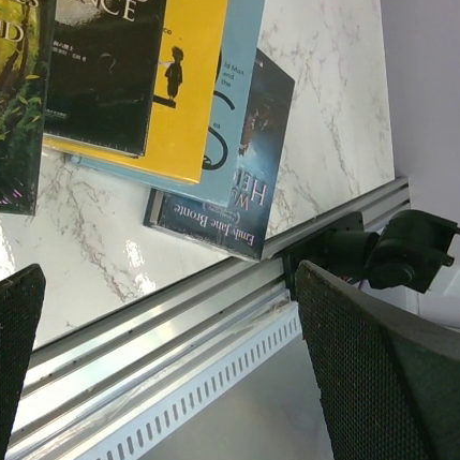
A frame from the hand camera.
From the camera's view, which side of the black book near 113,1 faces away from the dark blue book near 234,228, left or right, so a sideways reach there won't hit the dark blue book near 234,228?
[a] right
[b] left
b
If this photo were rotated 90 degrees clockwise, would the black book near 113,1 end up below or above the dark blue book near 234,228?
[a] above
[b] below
a
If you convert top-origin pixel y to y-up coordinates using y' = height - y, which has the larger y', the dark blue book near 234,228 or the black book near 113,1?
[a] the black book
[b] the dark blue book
a
